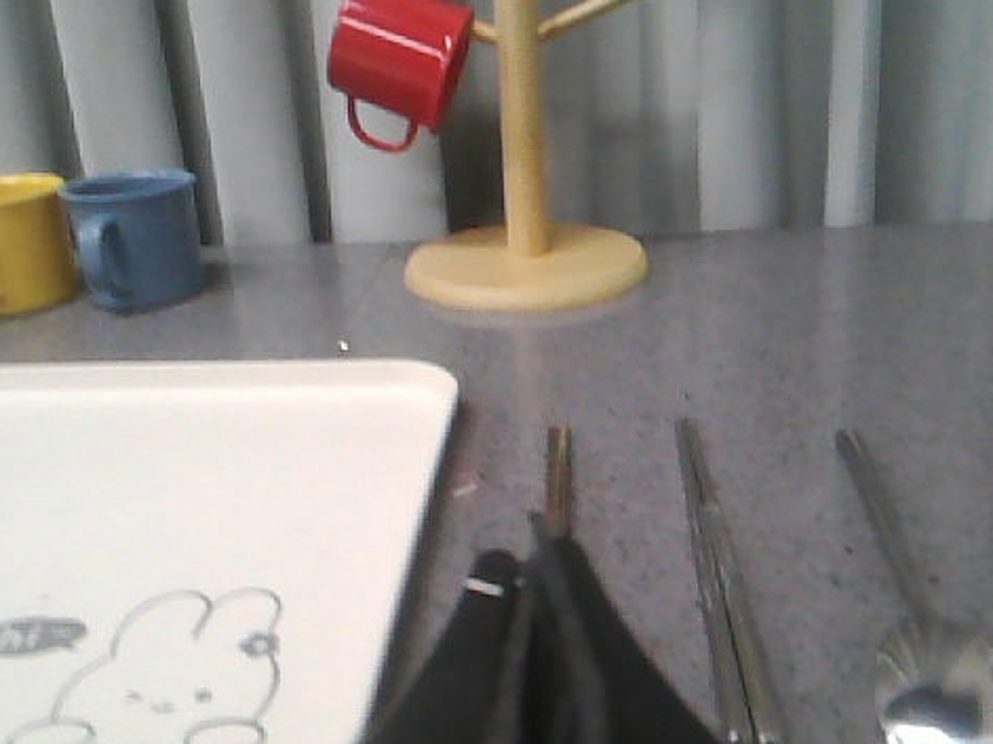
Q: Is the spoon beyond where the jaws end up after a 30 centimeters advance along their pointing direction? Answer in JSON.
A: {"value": false}
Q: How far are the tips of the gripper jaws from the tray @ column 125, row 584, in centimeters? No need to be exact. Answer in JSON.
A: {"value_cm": 26}
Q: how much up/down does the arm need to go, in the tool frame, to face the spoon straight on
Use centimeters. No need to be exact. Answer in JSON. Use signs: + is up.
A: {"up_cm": -11}
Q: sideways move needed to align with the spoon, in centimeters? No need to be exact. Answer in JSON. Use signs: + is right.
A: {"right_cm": 11}
